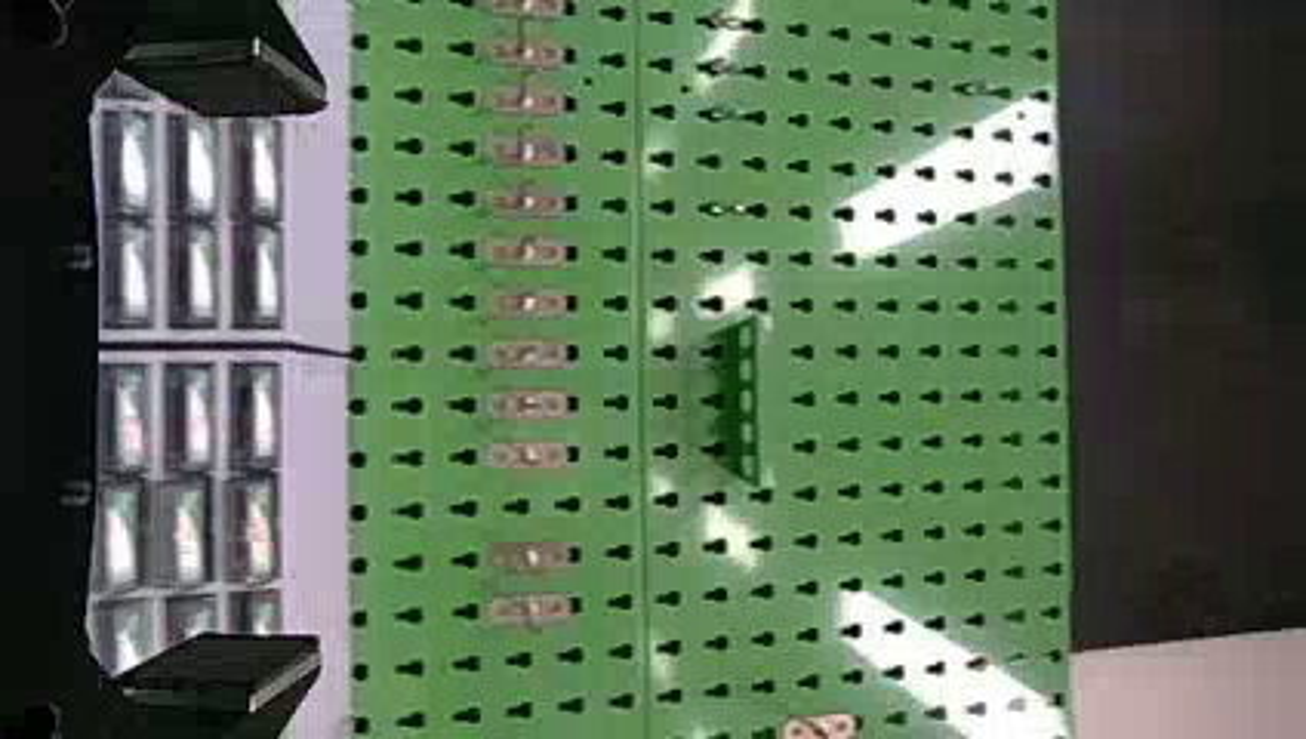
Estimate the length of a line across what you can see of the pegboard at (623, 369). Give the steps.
Physical size ~ 75.7 cm
Edge pixels: (355, 369), (1064, 369)
Apparent size = 1064 - 355 = 709 px
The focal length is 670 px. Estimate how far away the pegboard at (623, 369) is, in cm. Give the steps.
Depth = focal length * physical size / apparent size = 670 * 75.7 / 709 = 71.5 cm
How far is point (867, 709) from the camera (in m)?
0.70
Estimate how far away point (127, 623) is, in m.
0.44
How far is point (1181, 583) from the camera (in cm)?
86.4
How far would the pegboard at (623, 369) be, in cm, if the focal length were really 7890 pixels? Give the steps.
Depth = focal length * physical size / apparent size = 7890 * 75.7 / 709 = 842.4 cm
